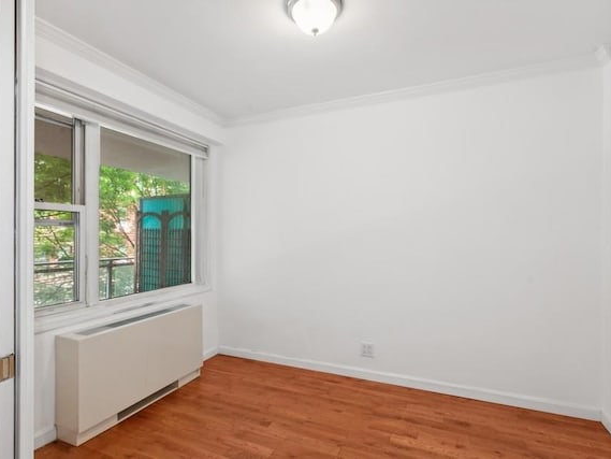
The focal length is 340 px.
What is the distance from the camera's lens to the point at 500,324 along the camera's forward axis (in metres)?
2.64

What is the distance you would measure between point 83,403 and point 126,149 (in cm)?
192

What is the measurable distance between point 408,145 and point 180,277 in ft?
8.36

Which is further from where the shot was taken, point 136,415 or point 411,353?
point 411,353

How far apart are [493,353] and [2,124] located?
3148mm

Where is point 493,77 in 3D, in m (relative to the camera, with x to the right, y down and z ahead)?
(1.46, -1.18, 2.63)

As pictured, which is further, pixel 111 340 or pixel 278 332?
pixel 278 332

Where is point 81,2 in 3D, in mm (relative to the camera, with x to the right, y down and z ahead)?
(-1221, -1231, 1814)

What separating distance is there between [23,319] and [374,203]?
8.44 ft

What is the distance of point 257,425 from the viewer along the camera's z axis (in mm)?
2333

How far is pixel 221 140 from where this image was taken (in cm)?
362

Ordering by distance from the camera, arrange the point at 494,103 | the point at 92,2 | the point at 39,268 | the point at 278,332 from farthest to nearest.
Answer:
the point at 278,332 > the point at 494,103 > the point at 39,268 > the point at 92,2

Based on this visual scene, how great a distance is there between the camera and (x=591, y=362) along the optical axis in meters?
2.40

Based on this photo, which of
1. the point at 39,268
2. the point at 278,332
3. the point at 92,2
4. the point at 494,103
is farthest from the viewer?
the point at 278,332

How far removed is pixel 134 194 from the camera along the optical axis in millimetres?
2913

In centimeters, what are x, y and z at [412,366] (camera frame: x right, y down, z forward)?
(93, 118, 291)

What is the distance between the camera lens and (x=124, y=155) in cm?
282

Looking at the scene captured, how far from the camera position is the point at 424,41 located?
2.20 meters

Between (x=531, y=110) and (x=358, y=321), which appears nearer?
(x=531, y=110)

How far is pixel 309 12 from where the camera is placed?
179cm

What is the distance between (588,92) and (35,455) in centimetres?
436

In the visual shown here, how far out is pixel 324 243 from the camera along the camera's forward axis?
127 inches

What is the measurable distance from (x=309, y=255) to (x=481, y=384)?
178cm
